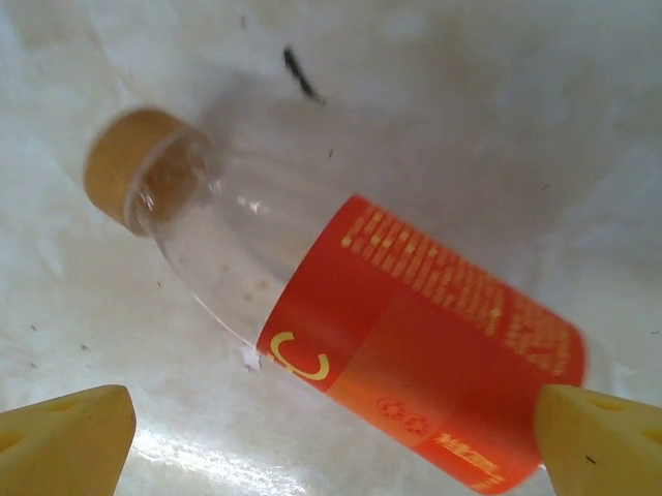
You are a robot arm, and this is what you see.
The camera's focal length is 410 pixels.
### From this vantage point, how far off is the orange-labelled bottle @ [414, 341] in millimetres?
Depth: 99 mm.

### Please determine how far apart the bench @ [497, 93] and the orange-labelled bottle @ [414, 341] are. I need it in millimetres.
About 106 mm, straight-line.

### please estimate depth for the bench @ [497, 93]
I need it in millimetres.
About 152 mm.

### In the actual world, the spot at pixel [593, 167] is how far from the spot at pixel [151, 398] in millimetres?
Approximately 196 mm.

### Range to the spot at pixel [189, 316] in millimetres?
Maybe 163 mm.

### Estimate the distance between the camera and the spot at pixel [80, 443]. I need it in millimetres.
76 mm from the camera.

